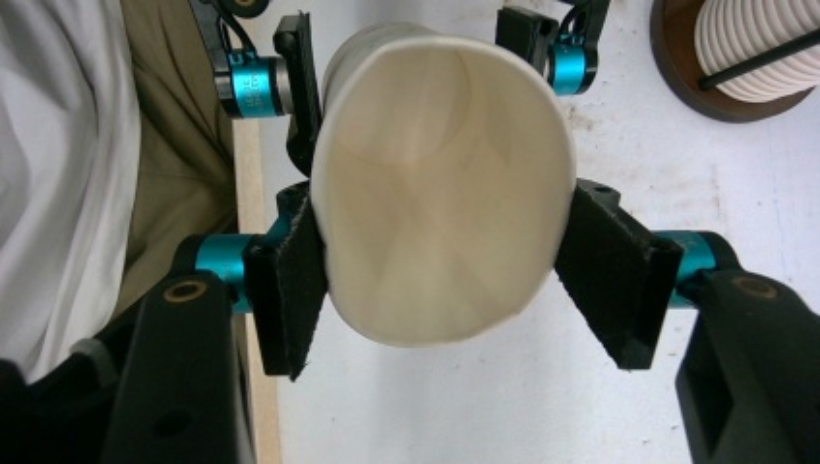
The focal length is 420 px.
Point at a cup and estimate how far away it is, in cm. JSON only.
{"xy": [441, 178], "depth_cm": 13.6}
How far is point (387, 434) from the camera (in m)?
0.225
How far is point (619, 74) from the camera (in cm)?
24.4
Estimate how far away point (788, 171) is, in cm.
25.3
